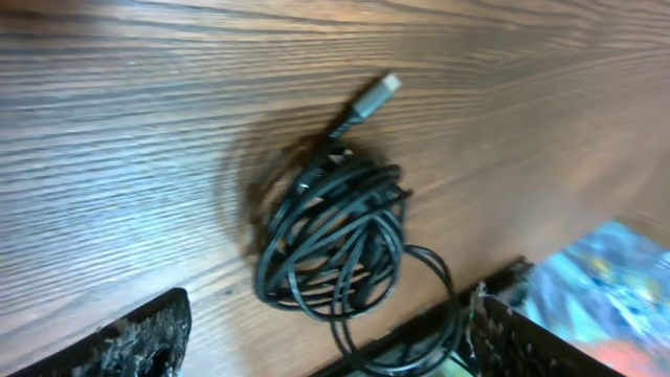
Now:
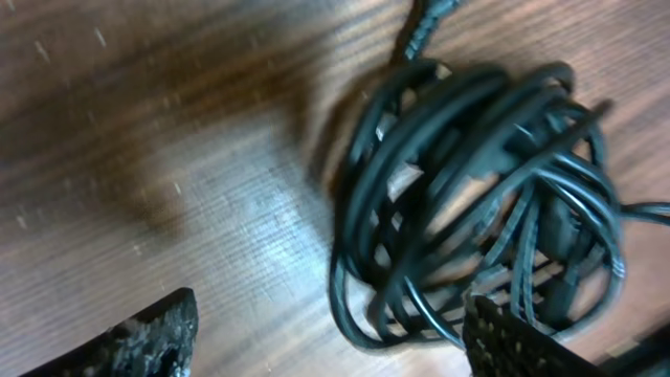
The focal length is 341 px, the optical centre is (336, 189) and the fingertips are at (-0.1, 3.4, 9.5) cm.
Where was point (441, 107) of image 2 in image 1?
[345, 173]
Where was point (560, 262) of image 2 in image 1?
[369, 270]
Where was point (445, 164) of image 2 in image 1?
[333, 200]
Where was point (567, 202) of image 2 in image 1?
[383, 236]
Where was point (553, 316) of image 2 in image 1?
[357, 302]
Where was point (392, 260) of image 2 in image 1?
[287, 251]
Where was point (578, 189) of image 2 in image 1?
[389, 230]
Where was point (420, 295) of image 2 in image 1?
[294, 276]
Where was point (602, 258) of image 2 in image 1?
[390, 271]
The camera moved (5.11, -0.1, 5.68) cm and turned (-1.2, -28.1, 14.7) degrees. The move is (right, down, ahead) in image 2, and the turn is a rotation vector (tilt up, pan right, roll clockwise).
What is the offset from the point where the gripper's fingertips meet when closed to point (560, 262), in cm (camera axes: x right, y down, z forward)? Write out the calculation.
Match in image 1: (369, 270)
Lens distortion: small, but there's too little parallax to triangulate reliably
Depth by eye: about 14.7 cm
Right of the camera: about 9.8 cm
Down from the camera: about 3.2 cm
Offset = (right, down, depth) - fingertips = (9.8, 3.2, 14.7) - (-0.1, 3.4, 9.5) = (9.9, -0.2, 5.2) cm
If I closed now, would that point be between the fingertips? no
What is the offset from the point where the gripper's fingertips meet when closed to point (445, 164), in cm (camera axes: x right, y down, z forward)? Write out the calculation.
Match in image 1: (333, 200)
Lens distortion: small
Corrected for the turn = (333, 200) rotated by (1.2, 28.1, -14.7) degrees = (515, 171)
Parallax in x = 515 - 445 = 70 px
Pixels from centre = 515 - 336 = 179 px
Depth = (focal length * move right - pixels from centre * move ahead) / parallax = (341 * 5.11 - 179 * 5.68) / 70 = (1742.51 - 1016.72) / 70 = 725.79 / 70 = 10.4 cm
Right of the camera = (x - centre x) * depth / focal length = (445 - 336) * 10.4 / 341 = 3.3 cm
Down from the camera = (y - centre y) * depth / focal length = (164 - 189) * 10.4 / 341 = -0.8 cm
Offset = (right, down, depth) - fingertips = (3.3, -0.8, 10.4) - (-0.1, 3.4, 9.5) = (3.4, -4.2, 0.9) cm
If I closed now, would that point be between the fingertips? no
